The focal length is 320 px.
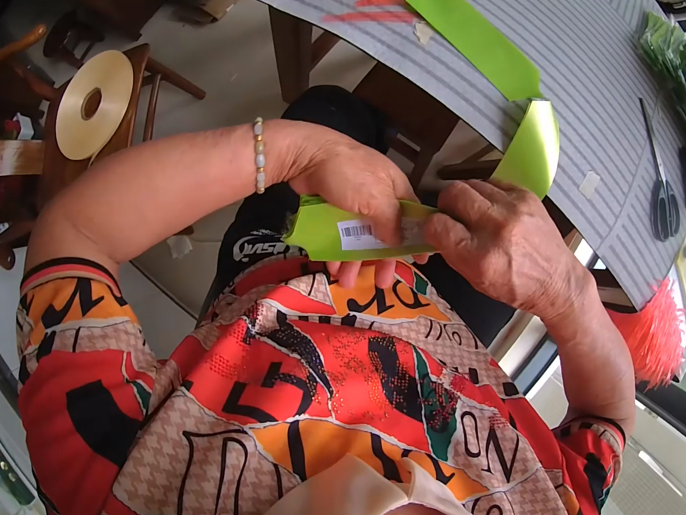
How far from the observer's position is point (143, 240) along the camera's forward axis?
0.198 m

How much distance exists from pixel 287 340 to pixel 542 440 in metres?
0.231

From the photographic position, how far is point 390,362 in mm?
237

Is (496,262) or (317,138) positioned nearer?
(496,262)

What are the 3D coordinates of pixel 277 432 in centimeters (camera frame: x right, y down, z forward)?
(-3.7, 9.5, 15.1)

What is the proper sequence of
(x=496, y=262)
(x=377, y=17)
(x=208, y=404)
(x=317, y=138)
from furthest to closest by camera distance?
(x=377, y=17) > (x=317, y=138) > (x=496, y=262) > (x=208, y=404)

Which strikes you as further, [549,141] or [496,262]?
[549,141]

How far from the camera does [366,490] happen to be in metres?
0.123

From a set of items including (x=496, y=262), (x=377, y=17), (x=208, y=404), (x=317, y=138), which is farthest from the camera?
(x=377, y=17)

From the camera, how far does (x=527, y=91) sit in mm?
253

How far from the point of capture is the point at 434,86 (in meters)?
0.266

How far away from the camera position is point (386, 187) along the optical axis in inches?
8.57

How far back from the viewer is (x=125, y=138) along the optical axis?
0.562 meters

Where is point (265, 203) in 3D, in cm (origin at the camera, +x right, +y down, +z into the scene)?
(-10.9, -7.5, 42.5)

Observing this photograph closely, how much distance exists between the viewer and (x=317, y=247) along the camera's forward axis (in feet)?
0.925

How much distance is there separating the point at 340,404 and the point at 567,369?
21.7 centimetres

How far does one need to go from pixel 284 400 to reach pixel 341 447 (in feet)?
0.147

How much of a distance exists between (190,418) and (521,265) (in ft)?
0.708

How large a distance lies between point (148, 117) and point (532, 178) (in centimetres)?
90.0

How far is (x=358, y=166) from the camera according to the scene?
20.8 centimetres

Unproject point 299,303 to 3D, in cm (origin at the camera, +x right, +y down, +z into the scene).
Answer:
(-3.6, 3.8, 25.9)

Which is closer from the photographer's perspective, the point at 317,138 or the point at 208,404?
the point at 208,404

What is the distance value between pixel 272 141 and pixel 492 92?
22.6 cm
